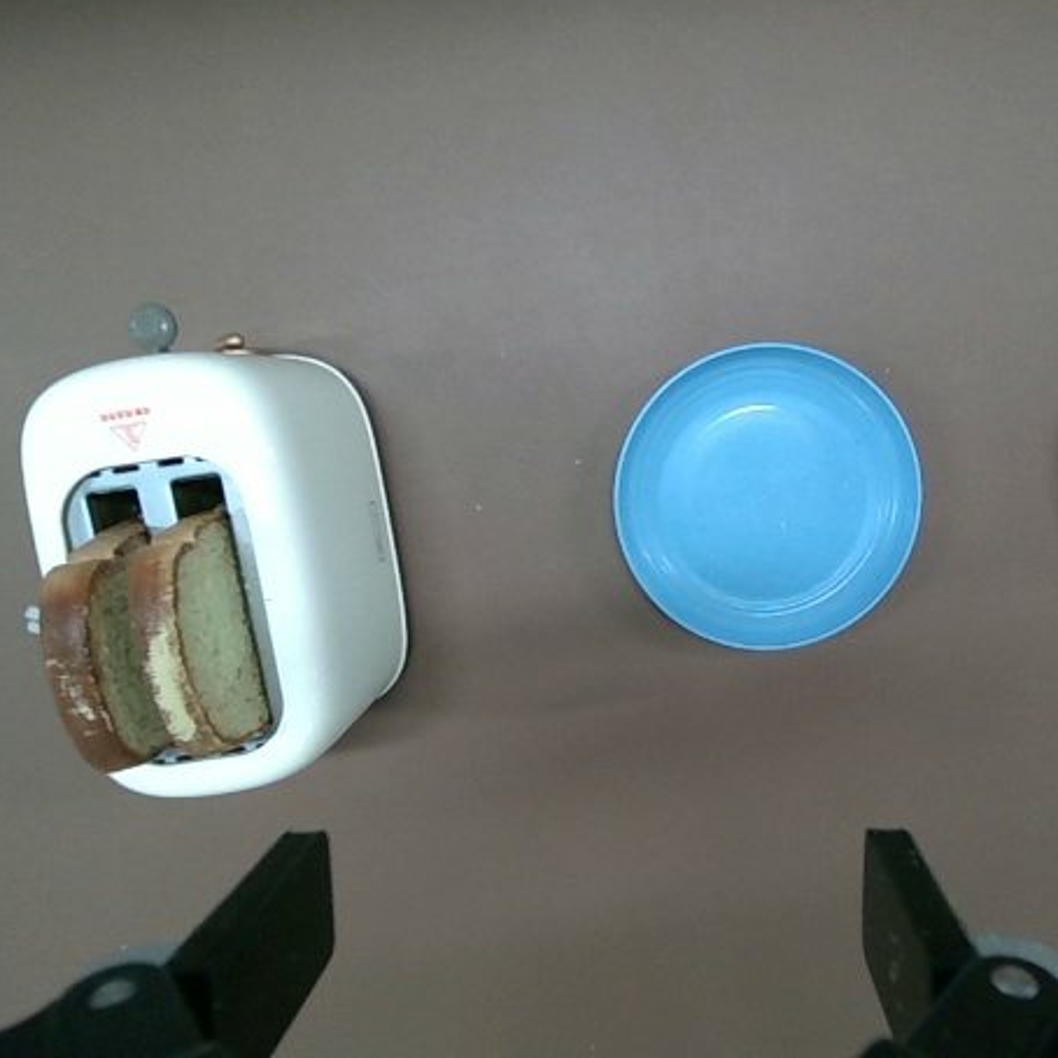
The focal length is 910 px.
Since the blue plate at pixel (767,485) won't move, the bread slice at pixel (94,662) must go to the right in the image to meet it.
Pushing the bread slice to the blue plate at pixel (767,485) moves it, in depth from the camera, farther
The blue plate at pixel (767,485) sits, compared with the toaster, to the right in the photo.
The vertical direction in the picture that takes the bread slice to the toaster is up.
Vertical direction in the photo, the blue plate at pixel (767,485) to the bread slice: down.
